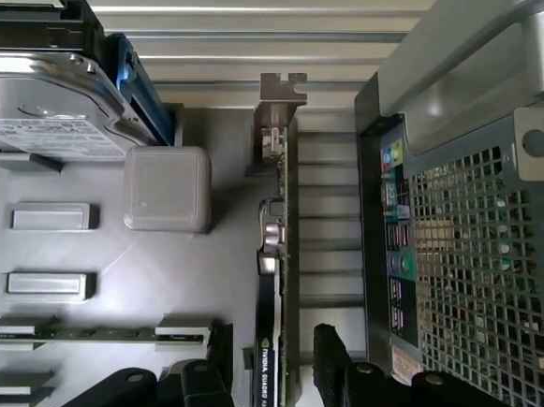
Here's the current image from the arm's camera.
### If you extend the line from the grey hard drive @ (30, 90) through the grey block @ (166, 187) beyond the grey block @ (166, 187), does it keep heading left or right horizontally?
right

### Suppose the lens is sharp at the distance of the RAM stick @ (85, 333). Is the grey hard drive @ (30, 90) blurry from being in front of the focus or behind the focus?
in front of the focus

### If the RAM stick @ (85, 333) and the grey block @ (166, 187) were slid sideways until both sat on one line of sight from the camera, which would be hidden behind the other, the grey block @ (166, 187) or the RAM stick @ (85, 333)?
the RAM stick

### Which way should the wrist camera pan, right or left, to push the grey block @ (166, 187) out of the image soonest?
right

### For a person standing where the camera is and facing the same way, which hand, left or right, is farther from the grey hard drive @ (30, 90)?
right

### If a depth map placed the grey block @ (166, 187) at the distance where the gpu @ (277, 249) really is, would the mapped distance for the grey block @ (166, 187) be too low or too high?
too high

